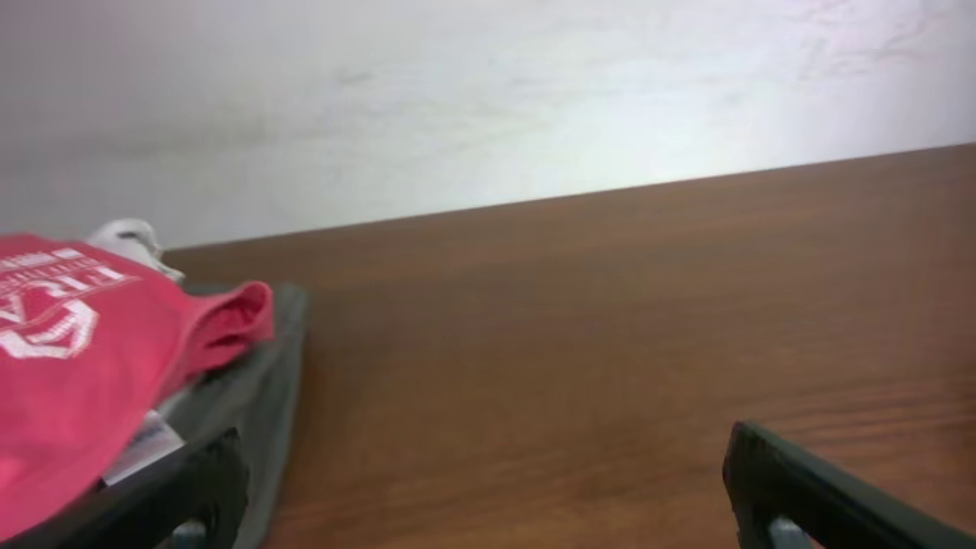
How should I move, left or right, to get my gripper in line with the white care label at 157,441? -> Left.
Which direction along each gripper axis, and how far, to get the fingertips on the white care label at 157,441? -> Left 15.6 centimetres, down 10.0 centimetres, forward 10.2 centimetres.
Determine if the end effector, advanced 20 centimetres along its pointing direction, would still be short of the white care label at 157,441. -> No.
